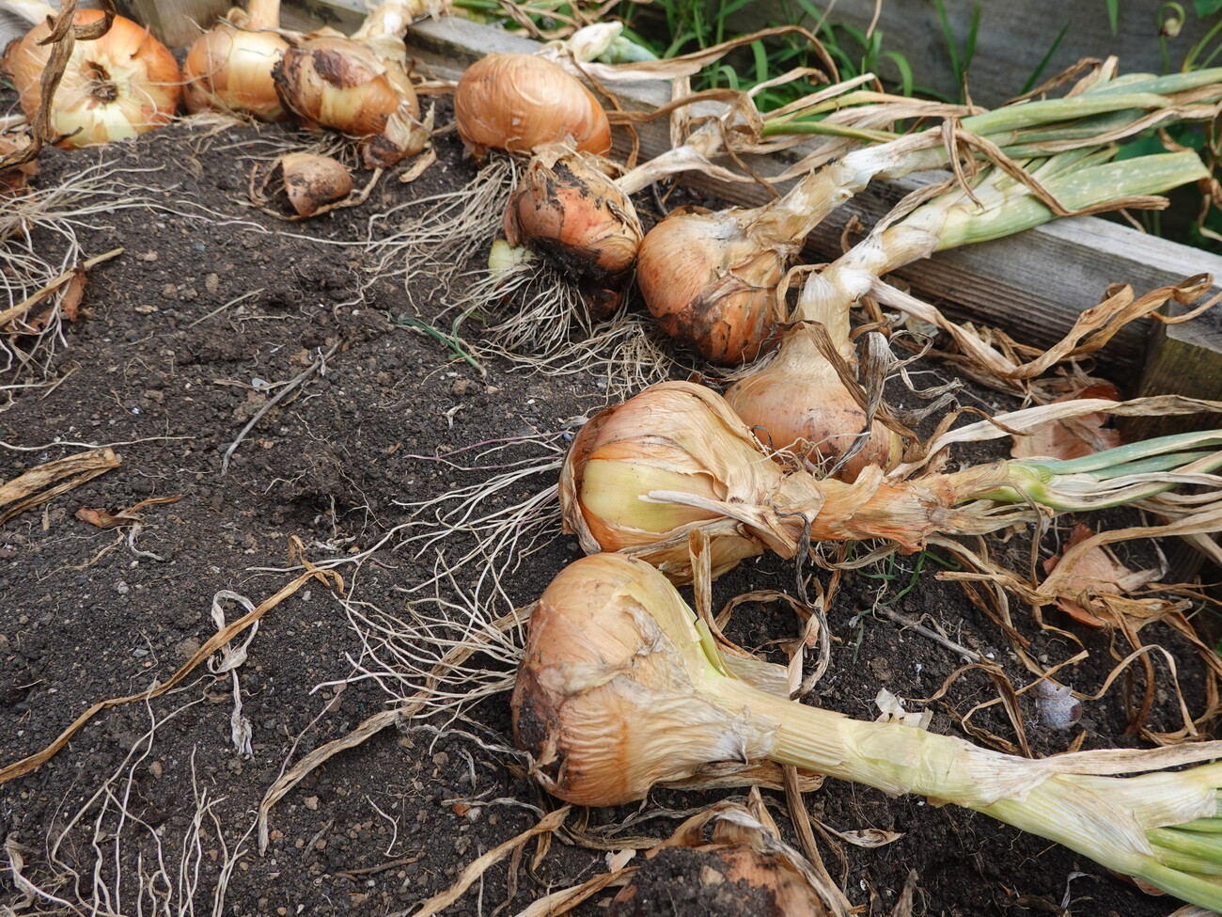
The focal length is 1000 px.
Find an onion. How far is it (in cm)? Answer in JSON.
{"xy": [942, 223], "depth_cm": 56.7}
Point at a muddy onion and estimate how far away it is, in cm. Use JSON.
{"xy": [736, 488], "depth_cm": 43.1}
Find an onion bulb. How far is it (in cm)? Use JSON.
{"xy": [810, 411], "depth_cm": 47.5}
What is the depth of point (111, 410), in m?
0.486
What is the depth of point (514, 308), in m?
0.579
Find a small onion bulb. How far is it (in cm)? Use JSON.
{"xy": [574, 218], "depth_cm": 53.7}
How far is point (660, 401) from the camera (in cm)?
43.4
